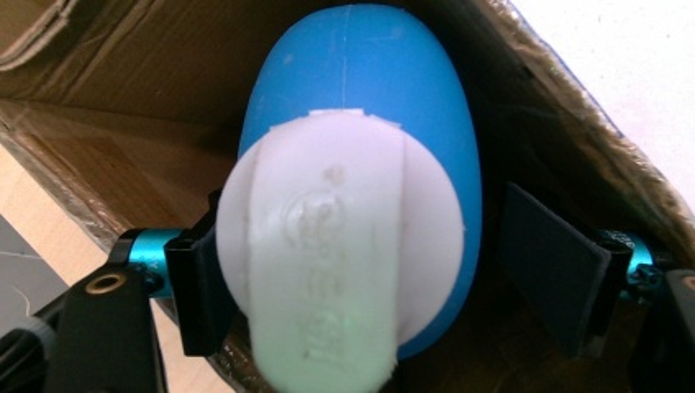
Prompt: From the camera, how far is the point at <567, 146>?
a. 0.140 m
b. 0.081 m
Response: b

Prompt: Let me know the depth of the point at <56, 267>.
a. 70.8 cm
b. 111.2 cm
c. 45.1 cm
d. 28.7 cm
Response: d

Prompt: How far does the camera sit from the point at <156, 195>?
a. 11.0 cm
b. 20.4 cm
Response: a

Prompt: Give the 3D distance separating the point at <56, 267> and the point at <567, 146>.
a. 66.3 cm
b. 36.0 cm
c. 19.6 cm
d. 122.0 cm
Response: b

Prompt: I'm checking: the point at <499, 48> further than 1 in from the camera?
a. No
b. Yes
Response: b

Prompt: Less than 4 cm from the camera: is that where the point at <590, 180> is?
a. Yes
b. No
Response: b

